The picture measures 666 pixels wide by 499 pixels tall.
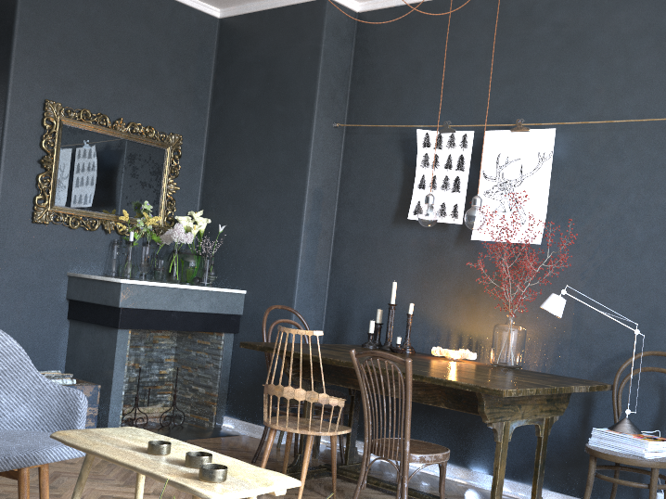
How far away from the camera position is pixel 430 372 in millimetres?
3694

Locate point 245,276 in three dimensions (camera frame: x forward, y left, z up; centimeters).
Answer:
(578, 61, -19)

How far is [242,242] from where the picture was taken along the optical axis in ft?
19.1

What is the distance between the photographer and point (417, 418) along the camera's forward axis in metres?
5.03

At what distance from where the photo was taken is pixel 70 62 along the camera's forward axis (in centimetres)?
541

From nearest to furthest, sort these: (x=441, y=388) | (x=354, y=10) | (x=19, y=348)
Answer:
(x=19, y=348), (x=441, y=388), (x=354, y=10)

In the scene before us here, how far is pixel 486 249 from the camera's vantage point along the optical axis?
4833mm

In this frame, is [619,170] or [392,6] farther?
[392,6]

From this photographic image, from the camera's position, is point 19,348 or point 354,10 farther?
point 354,10

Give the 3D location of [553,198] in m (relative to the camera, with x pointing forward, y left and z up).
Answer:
(4.58, -1.24, 0.29)

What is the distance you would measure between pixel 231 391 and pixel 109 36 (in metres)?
2.51

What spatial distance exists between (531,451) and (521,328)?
0.73m

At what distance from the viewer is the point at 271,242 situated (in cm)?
564

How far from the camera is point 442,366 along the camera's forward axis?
4062 mm

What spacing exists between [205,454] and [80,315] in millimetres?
3372

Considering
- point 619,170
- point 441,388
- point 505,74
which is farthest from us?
point 505,74

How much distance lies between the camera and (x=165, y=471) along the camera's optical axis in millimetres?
2108

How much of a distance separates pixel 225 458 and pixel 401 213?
10.4ft

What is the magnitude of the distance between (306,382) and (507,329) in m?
1.12

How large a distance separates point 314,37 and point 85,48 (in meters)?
1.48

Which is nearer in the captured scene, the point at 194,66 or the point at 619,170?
the point at 619,170

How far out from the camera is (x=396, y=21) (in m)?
5.50

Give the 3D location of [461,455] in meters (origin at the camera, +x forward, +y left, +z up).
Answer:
(4.79, -0.76, -1.23)
